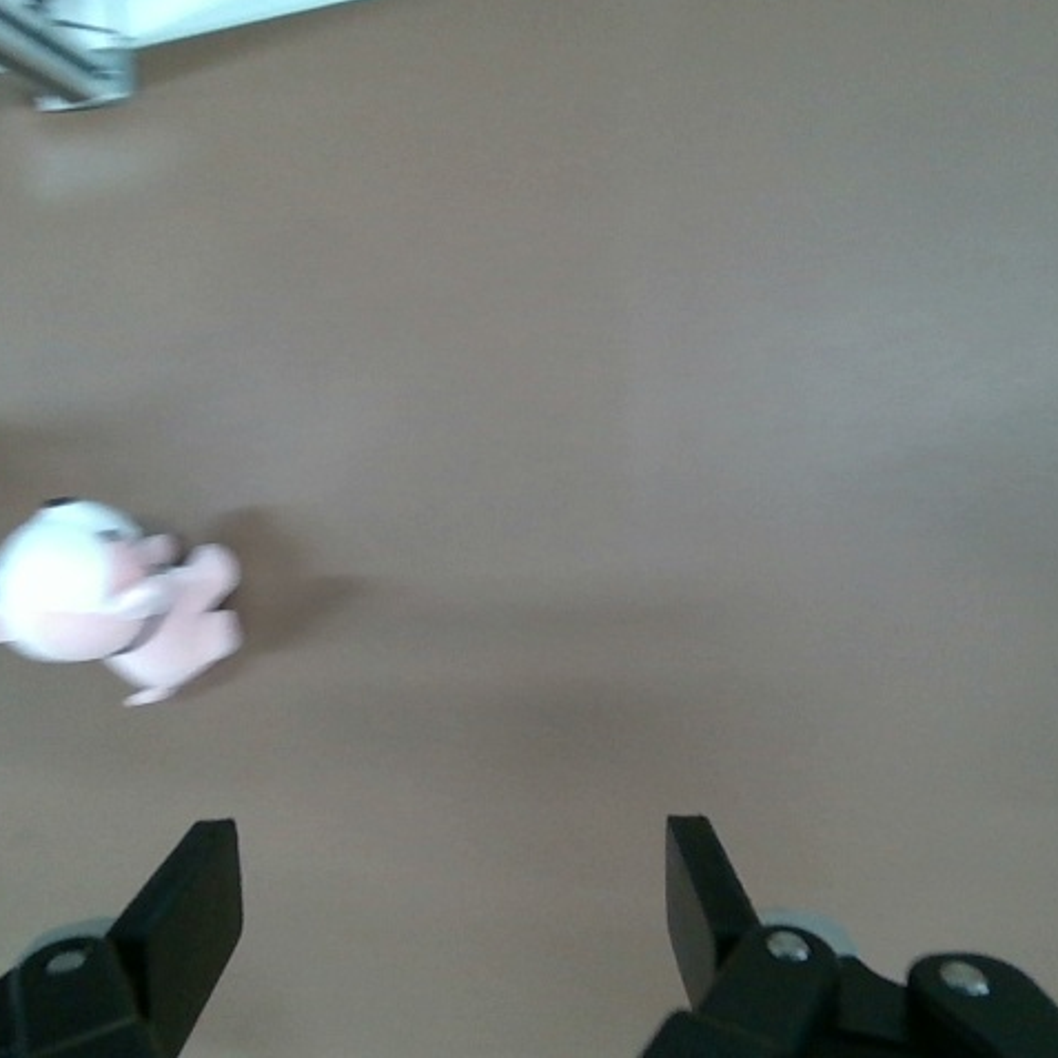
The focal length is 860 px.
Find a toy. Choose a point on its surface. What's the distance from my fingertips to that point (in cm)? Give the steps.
Where the fingertips would meet: at (452, 841), depth ~ 16.4 cm
Toy: at (76, 586), depth ~ 57.1 cm
Forward = object depth - fingertip depth = 57.1 - 16.4 = 40.7 cm
Right of the fingertips ~ -27.8 cm
Down from the fingertips ~ -2.1 cm
Distance = sqrt(forward**2 + right**2 + down**2) = sqrt(40.7**2 + (-27.8)**2 + (-2.1)**2) = 49.3 cm
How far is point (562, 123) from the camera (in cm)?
61.5
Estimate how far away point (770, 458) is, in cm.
59.0
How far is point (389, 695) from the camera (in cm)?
68.3
